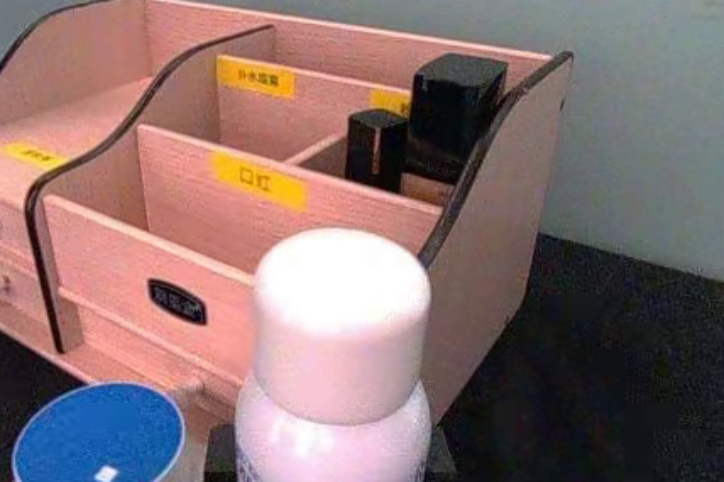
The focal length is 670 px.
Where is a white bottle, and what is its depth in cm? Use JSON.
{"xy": [330, 413], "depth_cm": 11.9}
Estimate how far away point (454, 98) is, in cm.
24.0
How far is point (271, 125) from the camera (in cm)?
34.9
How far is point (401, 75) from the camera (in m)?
0.350
